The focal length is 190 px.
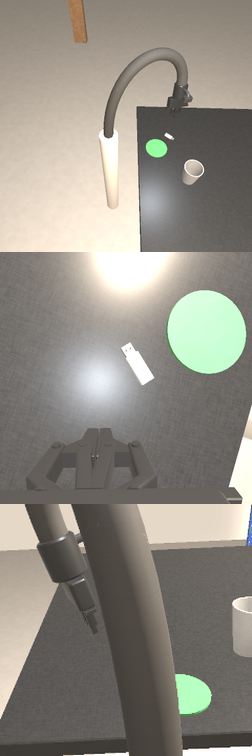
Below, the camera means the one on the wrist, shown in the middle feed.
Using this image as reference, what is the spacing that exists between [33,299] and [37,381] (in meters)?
0.09

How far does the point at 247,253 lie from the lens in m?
0.24

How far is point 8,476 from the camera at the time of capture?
17.9cm

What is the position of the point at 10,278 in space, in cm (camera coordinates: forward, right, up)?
(18.6, -12.0, 10.4)

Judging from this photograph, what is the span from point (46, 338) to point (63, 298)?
0.153 feet

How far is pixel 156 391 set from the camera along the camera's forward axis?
0.692 ft

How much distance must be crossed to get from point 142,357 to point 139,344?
15 millimetres

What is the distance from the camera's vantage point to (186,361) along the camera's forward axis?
8.44 inches

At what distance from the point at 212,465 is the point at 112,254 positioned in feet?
0.87

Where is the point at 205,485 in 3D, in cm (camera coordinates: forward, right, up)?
(21.7, 9.0, -12.3)

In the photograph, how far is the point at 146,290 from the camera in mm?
213

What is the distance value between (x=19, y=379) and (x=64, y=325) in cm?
7.3

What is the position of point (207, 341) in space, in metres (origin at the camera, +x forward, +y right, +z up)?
(0.220, 0.094, 0.041)

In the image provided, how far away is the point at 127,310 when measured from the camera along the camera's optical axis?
20.8cm

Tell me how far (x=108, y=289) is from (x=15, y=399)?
155mm

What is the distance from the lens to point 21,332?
18.6cm

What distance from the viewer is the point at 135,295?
0.21 meters

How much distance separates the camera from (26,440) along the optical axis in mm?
183
